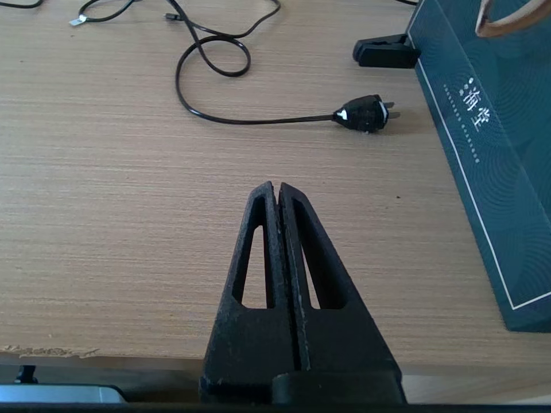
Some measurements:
the black clip at (380, 52) real width = 3.1cm.
the black clip at (380, 52) end-to-end length = 6.3cm.
the black clip at (380, 52) distance from viewpoint = 36.0cm.
